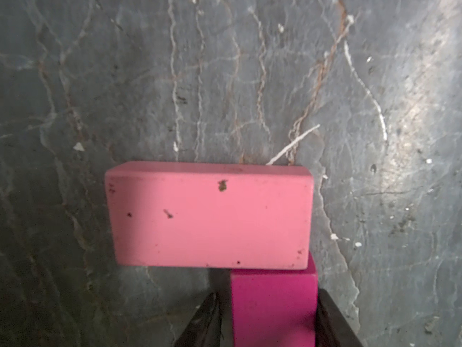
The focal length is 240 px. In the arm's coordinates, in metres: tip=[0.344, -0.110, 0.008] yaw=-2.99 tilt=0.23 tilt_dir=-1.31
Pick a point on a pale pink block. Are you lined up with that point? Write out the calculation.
Pale pink block: at (193, 214)
Where the gripper would land: (265, 309)
Offset right in the picture ≈ -0.021 m
Offset up in the picture ≈ 0.044 m
Picture right, in the arm's axes = (cos(yaw), sin(yaw)) = (cos(-2.99), sin(-2.99)) = (-0.989, -0.151)
Picture up, in the arm's axes = (-sin(yaw), cos(yaw)) = (0.151, -0.989)
Move = offset right × picture right + offset up × picture up = -0.021 × (-0.989, -0.151) + 0.044 × (0.151, -0.989) = (0.027, -0.040) m
Target = tip + move = (0.344, -0.110) + (0.027, -0.040) = (0.371, -0.150) m
Length of the move = √(0.027² + (-0.040)²) = 0.048 m
Lined up (within 0.02 m)? 0.048 ≥ 0.02, so no
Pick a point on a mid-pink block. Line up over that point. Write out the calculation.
Mid-pink block: at (274, 296)
Where the gripper would land: (265, 309)
Offset right in the picture ≈ 0.004 m
Offset up in the picture ≈ 0.017 m
Picture right, in the arm's axes = (cos(yaw), sin(yaw)) = (cos(-2.99), sin(-2.99)) = (-0.989, -0.151)
Picture up, in the arm's axes = (-sin(yaw), cos(yaw)) = (0.151, -0.989)
Move = offset right × picture right + offset up × picture up = 0.004 × (-0.989, -0.151) + 0.017 × (0.151, -0.989) = (-0.001, -0.017) m
Target = tip + move = (0.344, -0.110) + (-0.001, -0.017) = (0.343, -0.127) m
Length of the move = √((-0.001)² + (-0.017)²) = 0.017 m
Lined up to begin with (within 0.02 m)? 0.017 < 0.02, so yes
